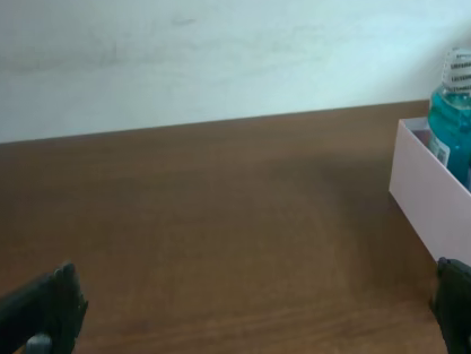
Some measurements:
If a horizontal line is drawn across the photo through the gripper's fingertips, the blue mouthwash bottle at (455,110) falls above it.
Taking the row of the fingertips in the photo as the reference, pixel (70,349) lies below it.
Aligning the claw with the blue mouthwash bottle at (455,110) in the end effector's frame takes 16.9 centimeters to the right and 3.6 centimeters down.
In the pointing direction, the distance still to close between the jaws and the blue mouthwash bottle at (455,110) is 23.1 centimeters.
